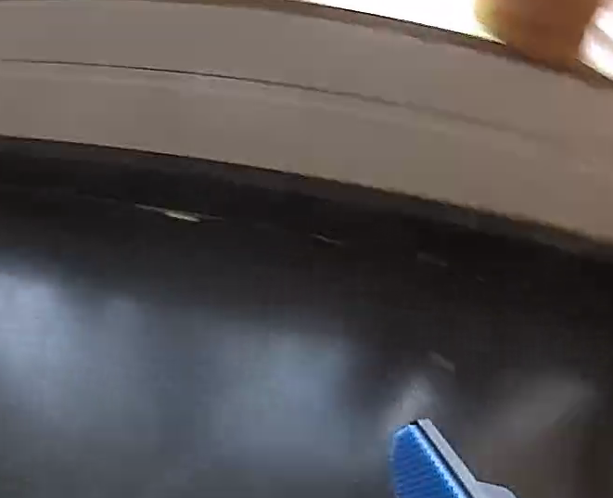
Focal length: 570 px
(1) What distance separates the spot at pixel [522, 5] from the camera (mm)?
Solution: 273 mm
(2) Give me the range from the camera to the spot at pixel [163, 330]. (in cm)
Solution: 35.7 cm
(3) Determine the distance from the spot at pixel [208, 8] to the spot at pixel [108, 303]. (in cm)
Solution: 20.1 cm
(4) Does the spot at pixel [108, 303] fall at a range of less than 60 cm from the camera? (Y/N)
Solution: Y
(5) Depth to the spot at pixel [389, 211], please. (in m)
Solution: 0.394 m
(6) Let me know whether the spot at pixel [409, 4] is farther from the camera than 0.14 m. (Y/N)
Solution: Y
